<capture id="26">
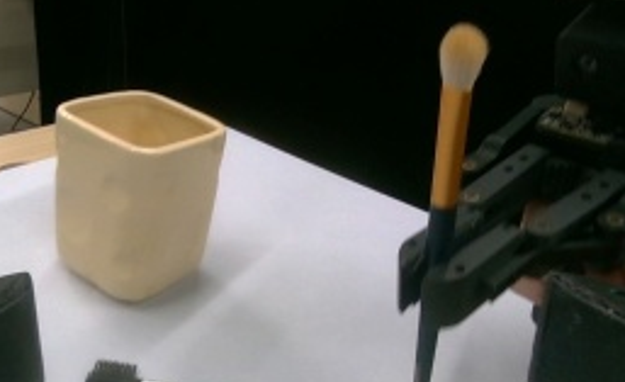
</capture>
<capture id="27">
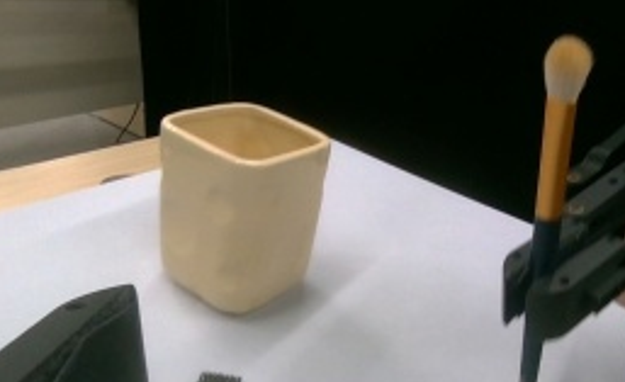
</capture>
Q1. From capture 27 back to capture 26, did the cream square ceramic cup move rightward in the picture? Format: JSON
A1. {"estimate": "no"}

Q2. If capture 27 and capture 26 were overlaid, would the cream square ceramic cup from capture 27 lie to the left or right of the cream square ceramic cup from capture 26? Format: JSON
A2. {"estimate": "right"}

